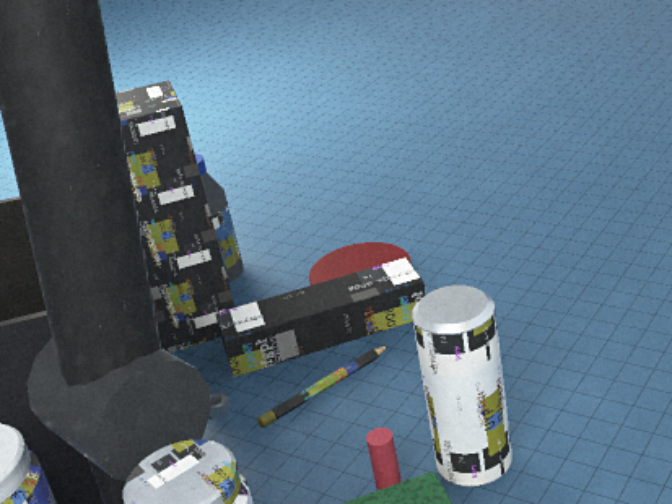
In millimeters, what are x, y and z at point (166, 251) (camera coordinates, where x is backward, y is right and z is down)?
(-843, -139, -1)

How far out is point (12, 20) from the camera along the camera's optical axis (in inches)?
18.53

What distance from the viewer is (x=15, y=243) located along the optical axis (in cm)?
81.7

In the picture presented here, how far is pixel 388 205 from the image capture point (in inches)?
41.77

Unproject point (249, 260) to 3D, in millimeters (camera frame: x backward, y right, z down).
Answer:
(-1007, -85, 9)

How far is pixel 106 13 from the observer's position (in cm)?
198.7

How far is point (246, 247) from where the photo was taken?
3.388 feet

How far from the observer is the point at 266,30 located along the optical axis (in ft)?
5.642

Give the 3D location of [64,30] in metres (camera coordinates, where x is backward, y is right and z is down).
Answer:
(-0.476, -0.126, -0.104)

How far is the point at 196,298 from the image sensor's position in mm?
870

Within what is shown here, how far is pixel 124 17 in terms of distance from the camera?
1944 millimetres

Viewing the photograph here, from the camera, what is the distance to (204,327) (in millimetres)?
885
